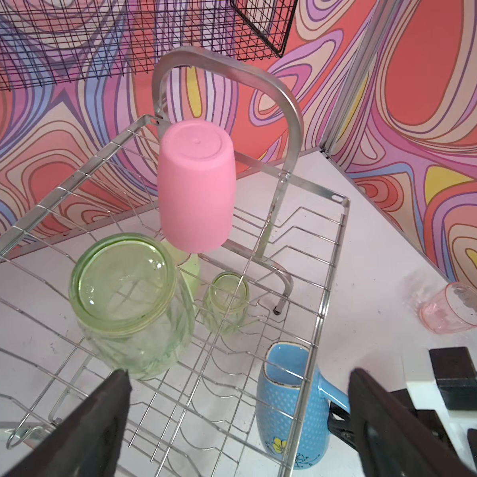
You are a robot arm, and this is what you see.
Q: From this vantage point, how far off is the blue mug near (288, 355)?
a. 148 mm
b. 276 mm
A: b
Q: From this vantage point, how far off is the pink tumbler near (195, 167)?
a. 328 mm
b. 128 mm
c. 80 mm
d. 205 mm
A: d
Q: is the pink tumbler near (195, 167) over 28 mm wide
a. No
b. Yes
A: b
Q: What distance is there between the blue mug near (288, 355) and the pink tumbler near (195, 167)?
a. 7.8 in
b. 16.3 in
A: a
